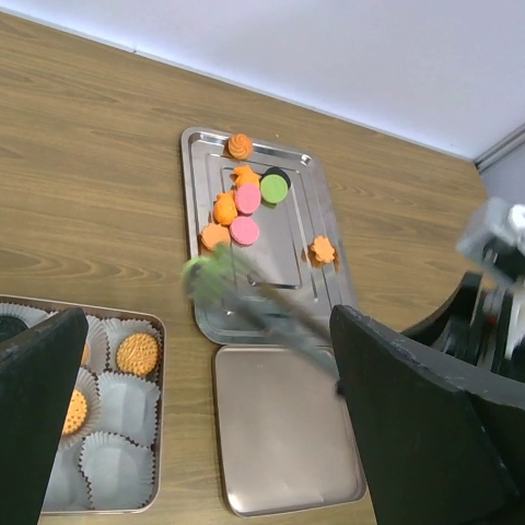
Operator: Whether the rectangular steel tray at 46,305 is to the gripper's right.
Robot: No.
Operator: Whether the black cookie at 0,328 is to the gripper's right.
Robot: No.
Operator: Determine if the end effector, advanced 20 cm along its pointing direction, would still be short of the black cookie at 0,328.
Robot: No.
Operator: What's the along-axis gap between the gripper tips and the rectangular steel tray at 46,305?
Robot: 16.4 cm.
